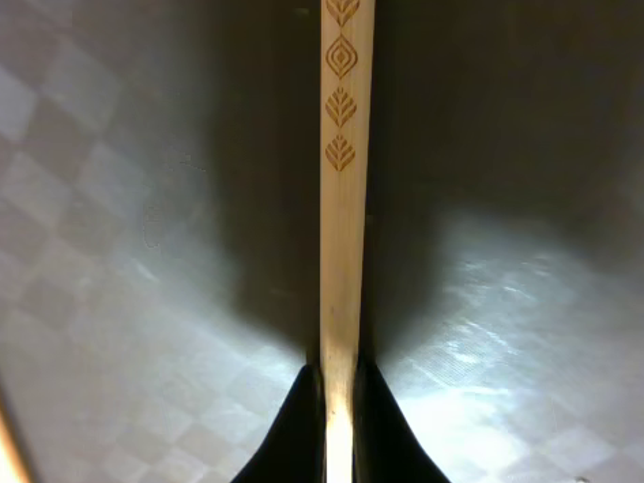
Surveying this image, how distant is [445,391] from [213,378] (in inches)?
2.04

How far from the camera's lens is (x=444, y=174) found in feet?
0.246

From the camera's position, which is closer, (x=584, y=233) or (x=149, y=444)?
(x=584, y=233)

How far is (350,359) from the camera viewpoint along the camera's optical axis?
9.0 centimetres

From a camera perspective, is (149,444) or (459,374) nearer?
(459,374)

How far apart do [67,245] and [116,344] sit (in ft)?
0.083

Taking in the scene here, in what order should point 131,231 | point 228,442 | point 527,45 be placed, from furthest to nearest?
point 228,442
point 131,231
point 527,45

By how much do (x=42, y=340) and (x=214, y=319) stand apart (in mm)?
45

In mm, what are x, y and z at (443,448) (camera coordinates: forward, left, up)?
(101, -28, -48)

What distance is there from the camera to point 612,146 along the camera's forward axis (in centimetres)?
6.9

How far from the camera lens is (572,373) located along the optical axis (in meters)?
0.088

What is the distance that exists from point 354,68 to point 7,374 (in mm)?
112

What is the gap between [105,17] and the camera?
0.072 metres

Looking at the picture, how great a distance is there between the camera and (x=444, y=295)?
0.084 m

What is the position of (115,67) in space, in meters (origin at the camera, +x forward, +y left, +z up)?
(0.075, 0.035, 0.030)

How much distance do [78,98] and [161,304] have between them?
43 millimetres

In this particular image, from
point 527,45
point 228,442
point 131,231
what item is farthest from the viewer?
point 228,442

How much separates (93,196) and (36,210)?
14mm

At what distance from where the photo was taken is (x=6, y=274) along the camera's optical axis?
3.84 inches

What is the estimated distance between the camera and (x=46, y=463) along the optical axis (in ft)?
0.408

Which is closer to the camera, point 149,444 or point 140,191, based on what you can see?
point 140,191

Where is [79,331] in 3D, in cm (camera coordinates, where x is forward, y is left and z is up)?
(10.1, 5.5, -2.1)

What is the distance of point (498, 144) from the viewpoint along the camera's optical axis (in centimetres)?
7.2
